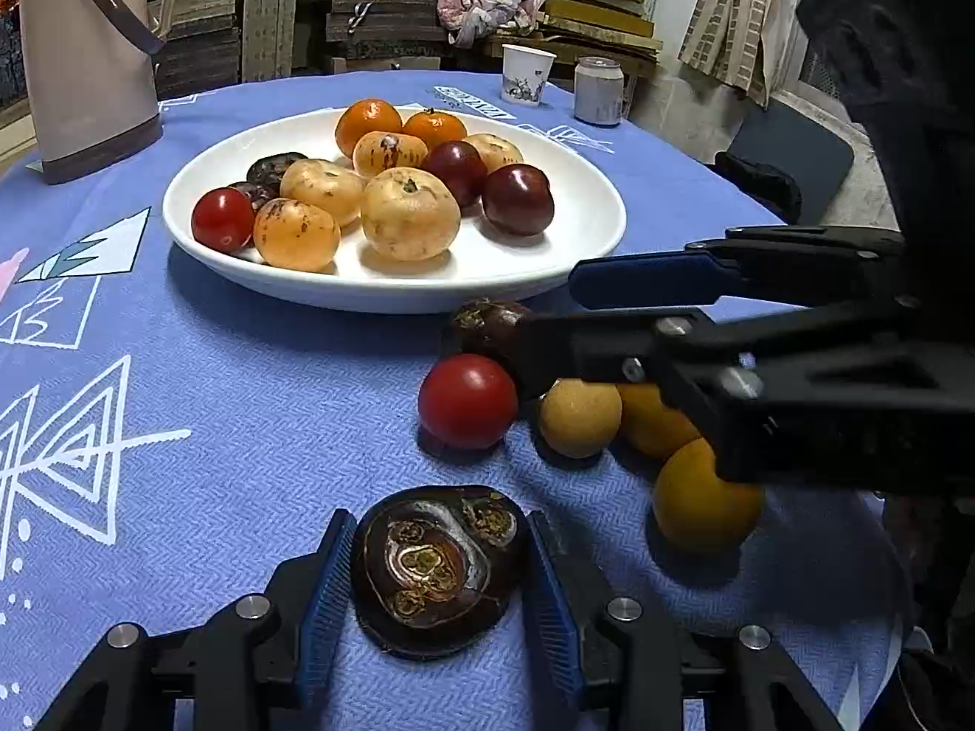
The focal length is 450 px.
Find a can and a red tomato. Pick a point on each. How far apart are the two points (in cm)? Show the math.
Can: at (599, 79), depth: about 43.6 cm
Red tomato: at (468, 406), depth: about 13.4 cm
Offset across the image: about 45.6 cm
Depth offset = 43.6 - 13.4 = 30.2 cm
Distance = sqrt(offset across the image^2 + depth offset^2) = sqrt(45.6^2 + 30.2^2) = 54.7 cm
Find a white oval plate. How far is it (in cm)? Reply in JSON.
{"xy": [484, 262], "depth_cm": 21.3}
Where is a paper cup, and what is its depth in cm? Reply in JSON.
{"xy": [526, 66], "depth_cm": 46.2}
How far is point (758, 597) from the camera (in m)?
0.118
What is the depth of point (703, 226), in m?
0.310
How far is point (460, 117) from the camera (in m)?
0.306
